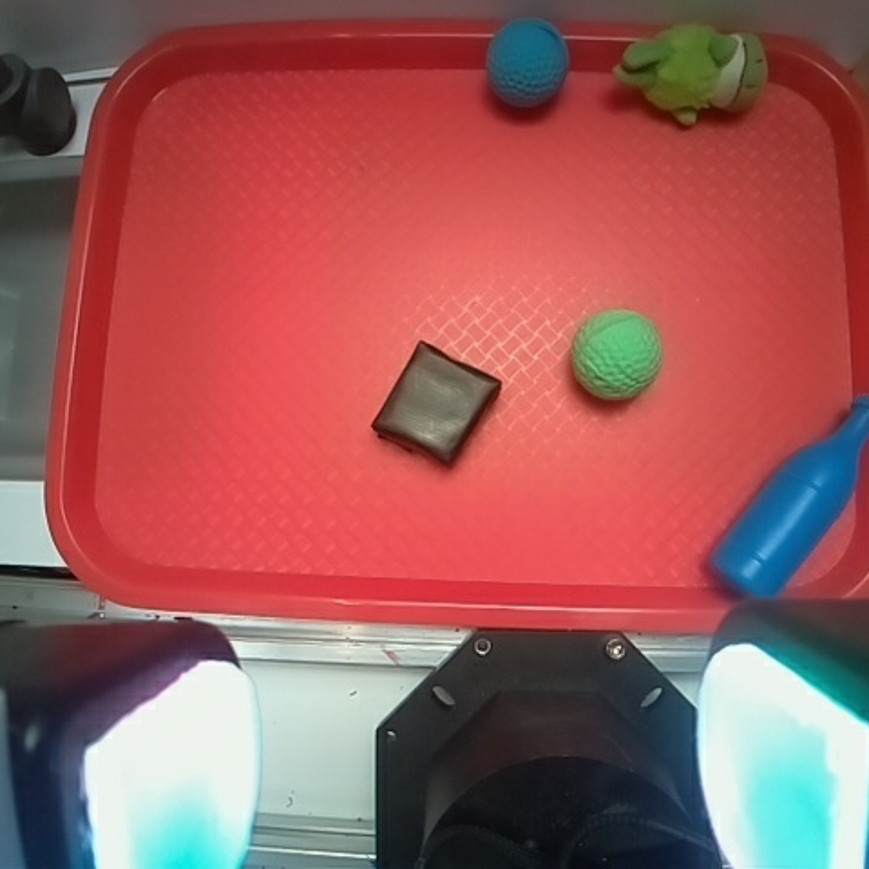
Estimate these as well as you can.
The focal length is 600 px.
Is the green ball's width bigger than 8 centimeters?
No
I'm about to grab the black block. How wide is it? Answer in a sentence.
Side to side, the width of the black block is about 4.3 centimeters.
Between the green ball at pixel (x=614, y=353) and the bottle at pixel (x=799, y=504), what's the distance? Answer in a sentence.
The segment joining the green ball and the bottle has a length of 11.0 centimeters.
